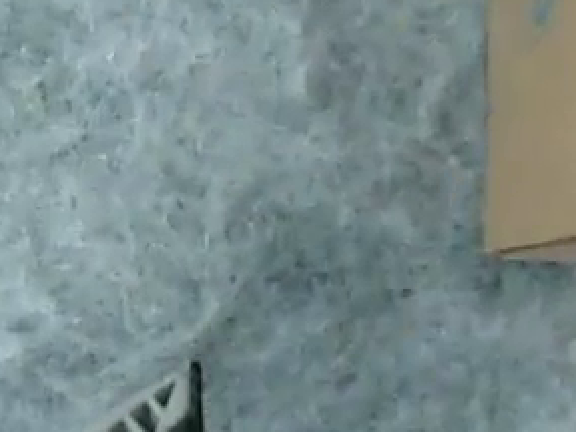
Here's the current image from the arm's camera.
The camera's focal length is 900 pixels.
### the depth at the spot at (338, 406)?
15.8 centimetres

### the depth at the spot at (7, 390)?
15.0 centimetres

### What's the distance to the spot at (332, 330) from the camera position?
16.1 centimetres

### Can you estimate how far the spot at (444, 426) is from the spot at (7, 390)?
7.6 centimetres

### Let me know the depth of the spot at (474, 157).
17.1 centimetres

